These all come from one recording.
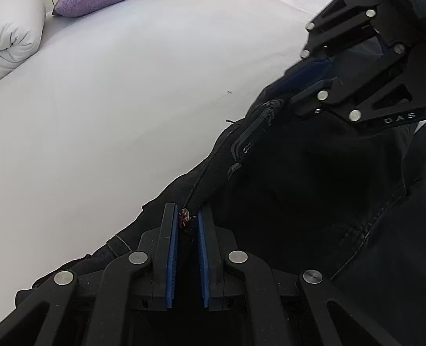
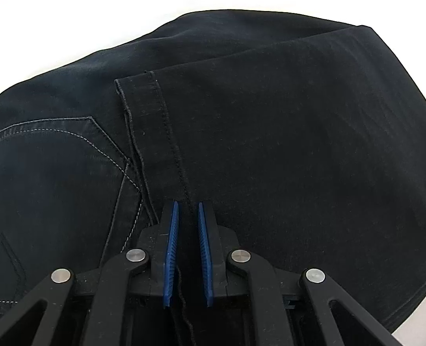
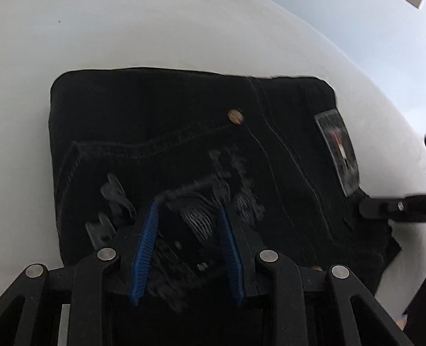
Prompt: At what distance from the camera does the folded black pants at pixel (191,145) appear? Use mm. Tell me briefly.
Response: It's about 166mm away.

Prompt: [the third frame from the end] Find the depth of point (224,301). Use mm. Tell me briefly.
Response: It's roughly 70mm from the lens.

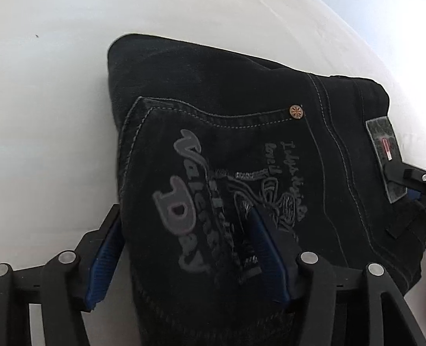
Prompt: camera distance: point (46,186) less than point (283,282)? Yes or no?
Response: No

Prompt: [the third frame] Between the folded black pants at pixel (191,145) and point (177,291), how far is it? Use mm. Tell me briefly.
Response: I'd say 95mm.

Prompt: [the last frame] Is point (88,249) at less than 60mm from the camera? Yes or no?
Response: No

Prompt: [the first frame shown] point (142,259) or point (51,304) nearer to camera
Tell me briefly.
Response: Point (51,304) is closer.

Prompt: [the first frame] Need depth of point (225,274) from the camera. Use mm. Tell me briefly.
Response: 78mm from the camera.

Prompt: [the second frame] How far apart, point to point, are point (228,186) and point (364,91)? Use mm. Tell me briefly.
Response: It comes to 136mm.

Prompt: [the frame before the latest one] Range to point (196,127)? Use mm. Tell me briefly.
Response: I'd say 176mm.

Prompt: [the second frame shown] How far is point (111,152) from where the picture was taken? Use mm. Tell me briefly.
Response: The camera is 141mm from point (111,152).

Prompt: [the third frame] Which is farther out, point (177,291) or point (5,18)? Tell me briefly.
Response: It would be point (5,18).

